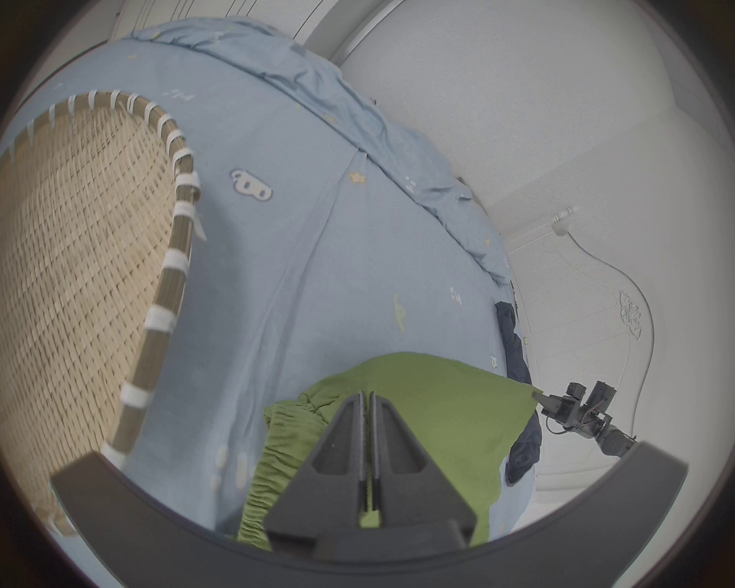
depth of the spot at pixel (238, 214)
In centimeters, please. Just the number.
15.8
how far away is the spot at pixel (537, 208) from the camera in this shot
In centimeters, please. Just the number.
105.1
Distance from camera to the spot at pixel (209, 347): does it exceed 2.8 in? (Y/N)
Y
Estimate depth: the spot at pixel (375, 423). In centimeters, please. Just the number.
7.0
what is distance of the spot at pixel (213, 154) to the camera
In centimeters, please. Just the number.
15.3
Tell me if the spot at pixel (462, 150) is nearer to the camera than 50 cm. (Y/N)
N
